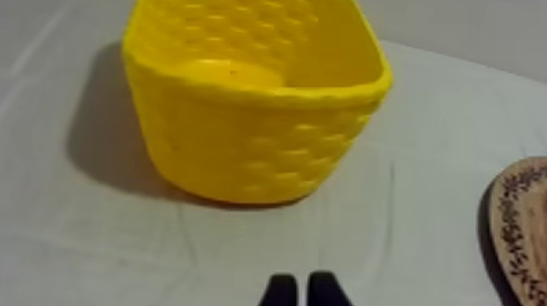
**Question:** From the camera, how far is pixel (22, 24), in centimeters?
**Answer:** Estimated at 54.9 cm.

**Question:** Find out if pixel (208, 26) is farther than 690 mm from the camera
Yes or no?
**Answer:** No

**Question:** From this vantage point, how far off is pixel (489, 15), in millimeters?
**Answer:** 673 mm, roughly.

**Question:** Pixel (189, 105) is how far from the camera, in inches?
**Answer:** About 12.8 in from the camera.

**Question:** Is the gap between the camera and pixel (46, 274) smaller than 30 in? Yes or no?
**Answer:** Yes

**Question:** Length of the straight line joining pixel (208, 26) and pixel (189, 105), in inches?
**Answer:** Just about 8.5 in.

